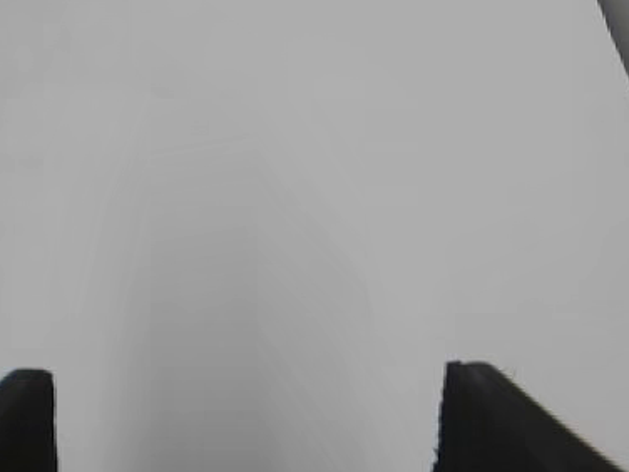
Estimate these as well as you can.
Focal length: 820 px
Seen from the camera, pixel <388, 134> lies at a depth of 17.7 in.
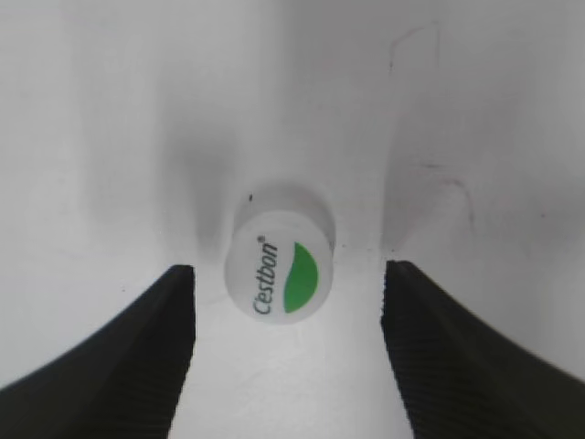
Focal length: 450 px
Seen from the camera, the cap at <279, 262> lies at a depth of 4.9 in.
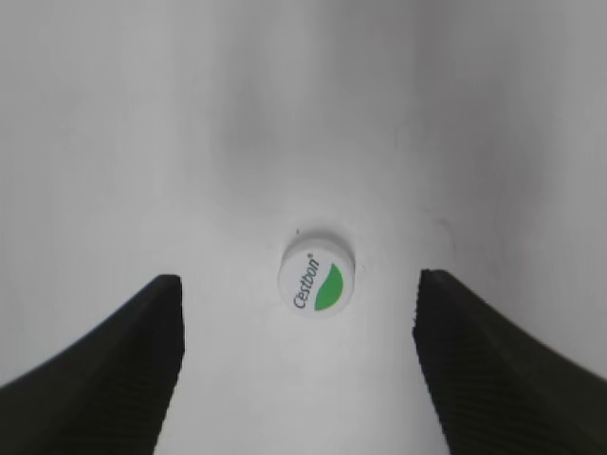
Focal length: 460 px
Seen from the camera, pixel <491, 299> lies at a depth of 7.5 in.
